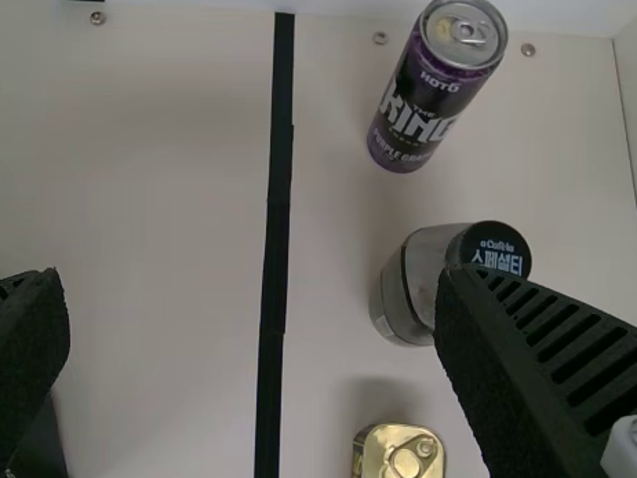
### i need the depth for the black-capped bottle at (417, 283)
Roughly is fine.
about 31cm

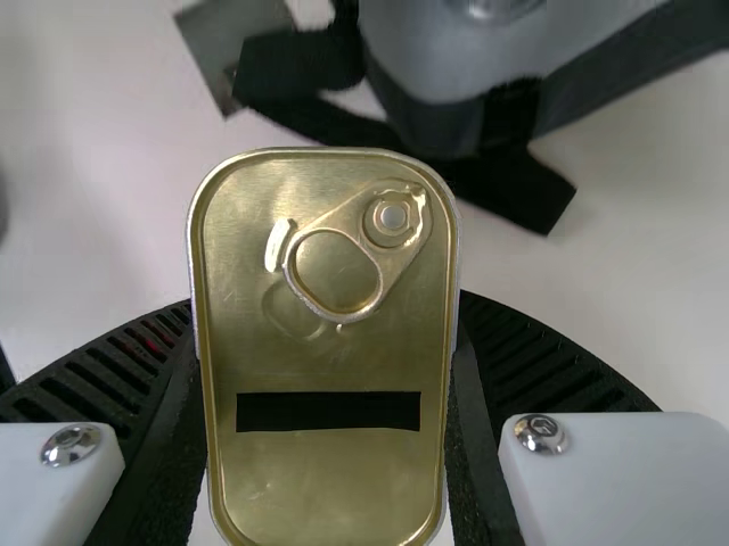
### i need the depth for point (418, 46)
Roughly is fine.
about 23cm

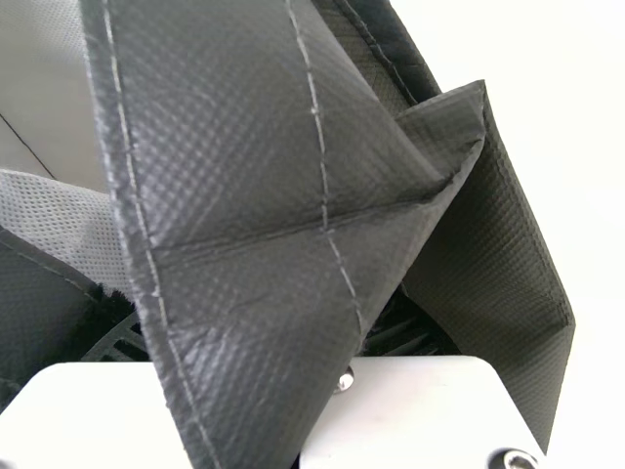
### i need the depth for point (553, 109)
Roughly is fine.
about 28cm

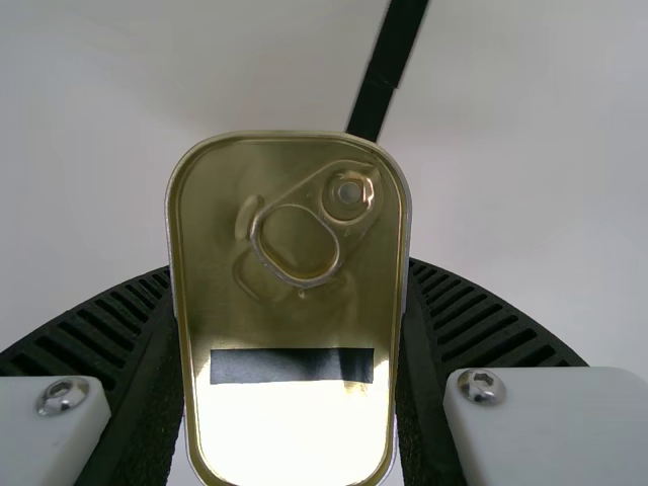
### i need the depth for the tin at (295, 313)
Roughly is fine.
about 9cm

